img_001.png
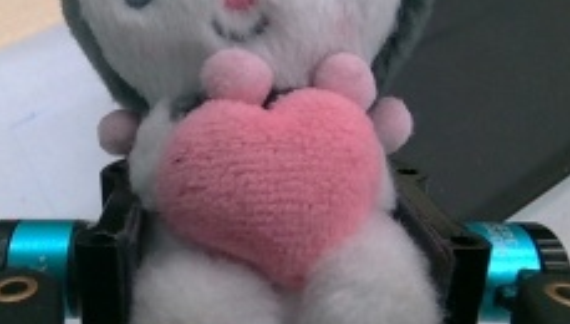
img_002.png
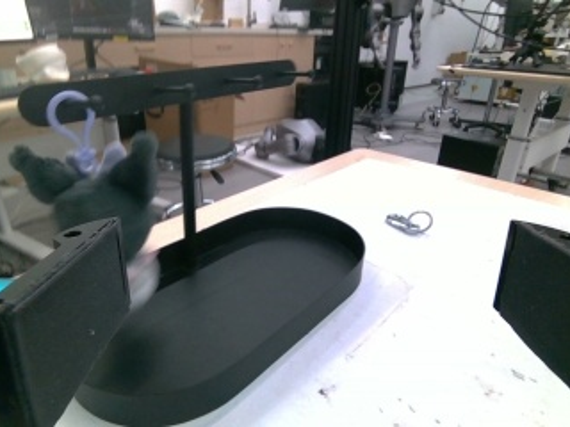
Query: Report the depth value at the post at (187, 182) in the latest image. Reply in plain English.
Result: The post at (187, 182) in the latest image is at a depth of 0.343 meters.
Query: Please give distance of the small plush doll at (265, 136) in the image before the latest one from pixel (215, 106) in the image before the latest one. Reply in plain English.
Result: The real-world distance between the small plush doll at (265, 136) in the image before the latest one and pixel (215, 106) in the image before the latest one is approximately 0.007 meters.
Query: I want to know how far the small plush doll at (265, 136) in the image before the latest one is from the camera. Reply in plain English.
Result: The small plush doll at (265, 136) in the image before the latest one is at a depth of 0.058 meters.
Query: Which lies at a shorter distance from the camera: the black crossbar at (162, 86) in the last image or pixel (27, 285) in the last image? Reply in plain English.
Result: Between the black crossbar at (162, 86) in the last image and pixel (27, 285) in the last image, the one that comes first in depth is pixel (27, 285) in the last image.
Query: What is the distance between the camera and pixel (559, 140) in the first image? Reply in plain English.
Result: Along the camera's viewing axis, pixel (559, 140) in the first image is 0.282 meters out.
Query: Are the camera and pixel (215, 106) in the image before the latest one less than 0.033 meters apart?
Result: no
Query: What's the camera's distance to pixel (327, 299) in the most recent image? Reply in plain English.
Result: The image puts pixel (327, 299) in the most recent image at a depth of 0.324 meters.
